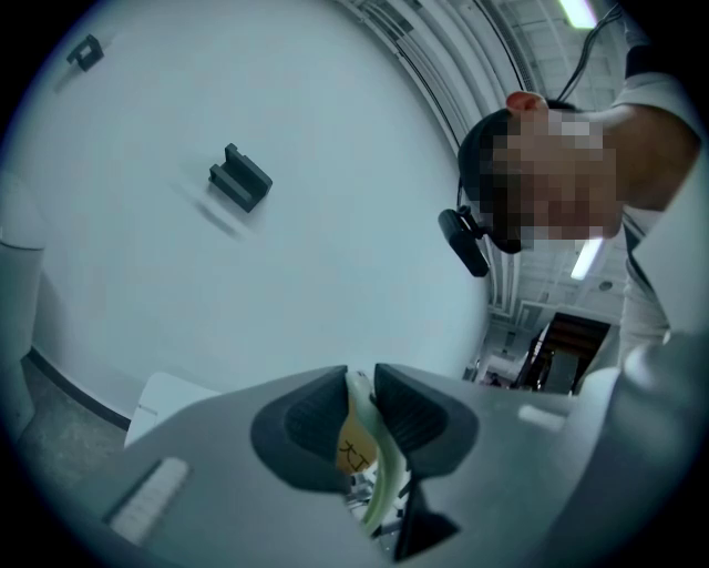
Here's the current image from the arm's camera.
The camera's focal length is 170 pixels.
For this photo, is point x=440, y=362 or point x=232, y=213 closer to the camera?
point x=232, y=213

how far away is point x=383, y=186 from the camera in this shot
approx. 76.6 cm

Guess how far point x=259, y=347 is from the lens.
approx. 52.0 cm

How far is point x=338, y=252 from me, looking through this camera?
approx. 66.6 cm

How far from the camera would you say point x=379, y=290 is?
approx. 83.5 cm

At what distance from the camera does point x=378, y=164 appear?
approx. 72.5 cm

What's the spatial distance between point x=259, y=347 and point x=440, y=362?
approx. 173.1 cm

